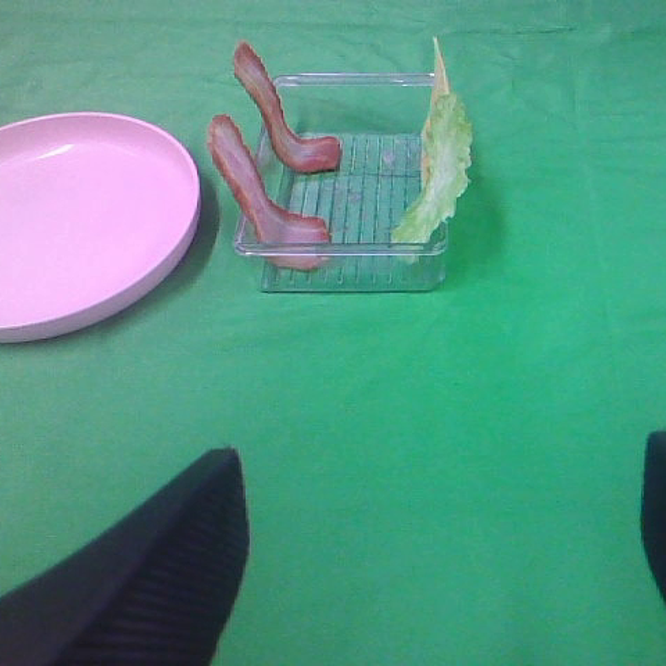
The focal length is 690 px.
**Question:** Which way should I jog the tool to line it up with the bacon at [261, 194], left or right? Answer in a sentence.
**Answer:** Horizontally, the bacon at [261, 194] is offset from the gripper to the left.

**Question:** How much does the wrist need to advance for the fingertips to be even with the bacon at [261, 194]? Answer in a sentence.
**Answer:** Measured along the approach axis, the fingertips are short of the bacon at [261, 194] by 35.3 cm.

